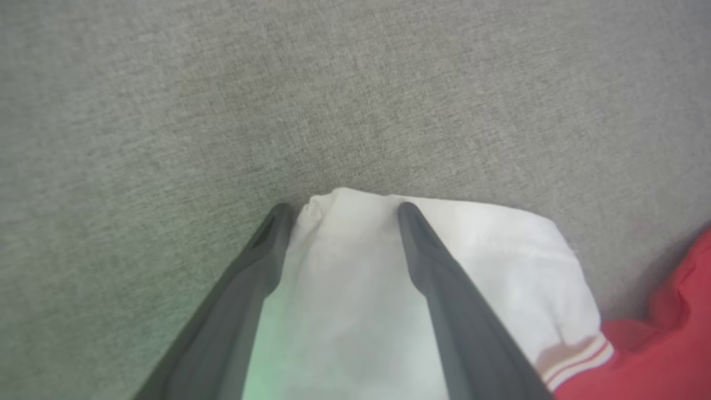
depth of the point at <244, 133>
Measure in centimeters. Number only. -> 9.2
What's the distance from my viewpoint to the point at <378, 305> in centimeters? Number only. -> 10.2
In this picture, how far from the camera is the point at <73, 357> in centimeters? Number only. -> 8.3
i need the depth for the point at <587, 53>
Measure in centimeters. Number only. -> 12.1
How far away does the point at <381, 120> sit from the point where this was shot in centimeters? Number only. -> 10.1
